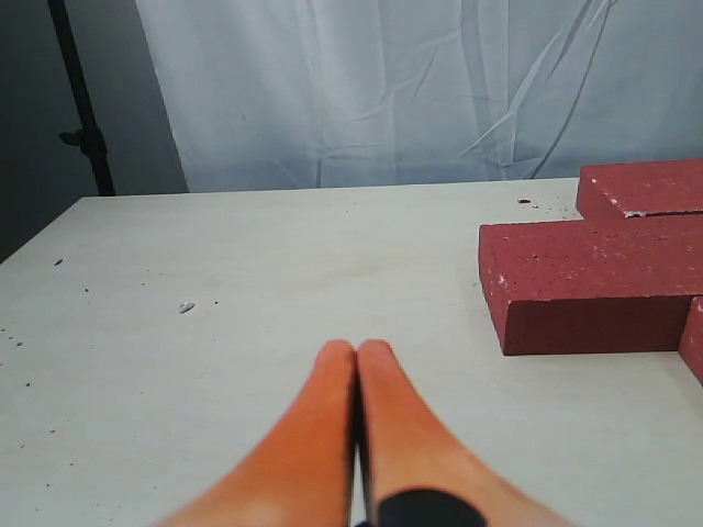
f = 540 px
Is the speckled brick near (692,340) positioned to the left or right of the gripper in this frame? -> For the speckled brick near (692,340), it's right.
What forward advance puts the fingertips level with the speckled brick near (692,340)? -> Roughly 227 millimetres ahead of the tips.
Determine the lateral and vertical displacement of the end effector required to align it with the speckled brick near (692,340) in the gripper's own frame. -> Go 234 millimetres to the right and 126 millimetres down.
